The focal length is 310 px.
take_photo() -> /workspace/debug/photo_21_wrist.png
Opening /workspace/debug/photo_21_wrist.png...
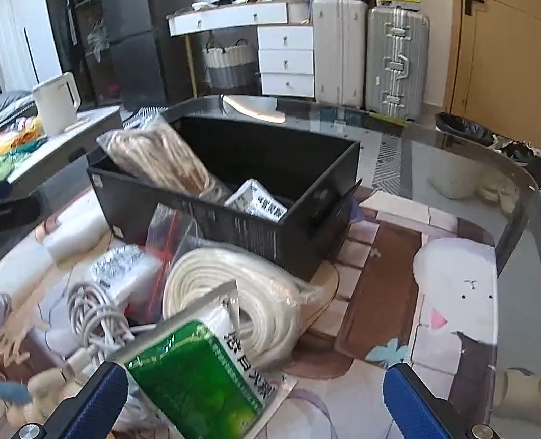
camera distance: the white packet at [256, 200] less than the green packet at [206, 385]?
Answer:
No
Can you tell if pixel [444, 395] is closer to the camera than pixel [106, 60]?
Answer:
Yes
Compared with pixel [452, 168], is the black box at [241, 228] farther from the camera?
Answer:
No
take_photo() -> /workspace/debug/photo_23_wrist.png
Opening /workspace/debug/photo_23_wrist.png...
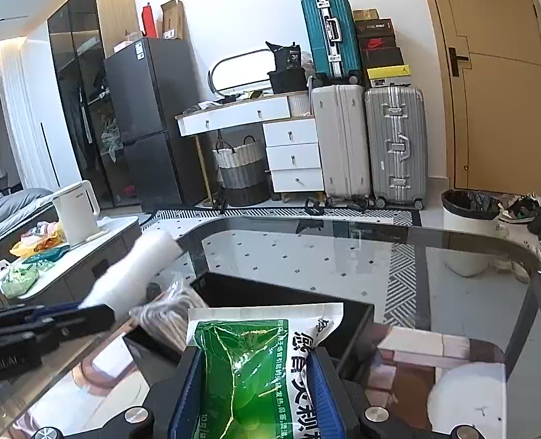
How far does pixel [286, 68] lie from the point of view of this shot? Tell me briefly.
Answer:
1791 mm from the camera.
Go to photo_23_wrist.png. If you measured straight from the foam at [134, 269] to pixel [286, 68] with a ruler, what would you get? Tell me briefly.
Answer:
Estimated: 1878 mm.
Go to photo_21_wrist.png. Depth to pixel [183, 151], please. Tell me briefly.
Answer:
Maybe 244 mm.
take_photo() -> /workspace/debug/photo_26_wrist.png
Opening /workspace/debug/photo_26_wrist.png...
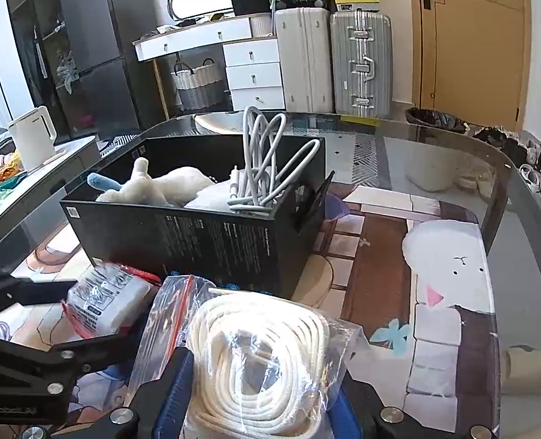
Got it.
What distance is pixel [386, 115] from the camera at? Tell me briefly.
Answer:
Depth: 1724 mm.
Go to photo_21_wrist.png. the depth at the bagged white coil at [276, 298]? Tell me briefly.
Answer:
Somewhere near 146 mm.
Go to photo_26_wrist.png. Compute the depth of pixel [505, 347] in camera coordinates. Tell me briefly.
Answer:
152 mm.
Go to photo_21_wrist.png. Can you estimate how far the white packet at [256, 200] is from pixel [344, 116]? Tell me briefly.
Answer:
Just about 344 mm.
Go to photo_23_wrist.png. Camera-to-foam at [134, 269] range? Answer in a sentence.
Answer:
It's about 204 mm away.
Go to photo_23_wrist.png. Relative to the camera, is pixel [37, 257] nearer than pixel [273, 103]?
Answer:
Yes
